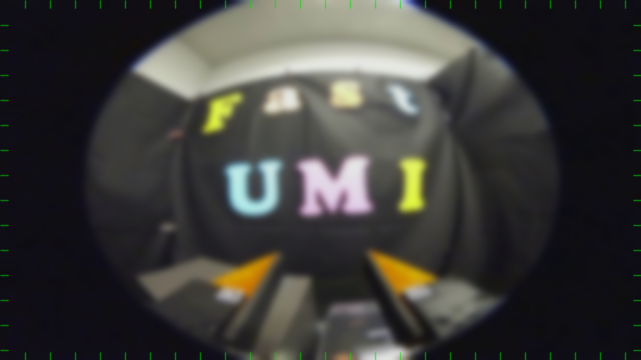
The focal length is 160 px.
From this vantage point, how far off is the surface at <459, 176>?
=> 72.8 cm
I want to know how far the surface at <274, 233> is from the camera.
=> 78.3 cm
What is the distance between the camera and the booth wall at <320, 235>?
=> 77.0 cm
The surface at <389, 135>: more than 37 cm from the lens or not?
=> yes
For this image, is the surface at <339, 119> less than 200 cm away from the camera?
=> yes
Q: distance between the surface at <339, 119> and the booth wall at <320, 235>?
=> 69.8 cm
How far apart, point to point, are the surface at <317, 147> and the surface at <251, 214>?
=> 52.8 cm
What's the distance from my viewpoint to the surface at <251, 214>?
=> 79.9 cm
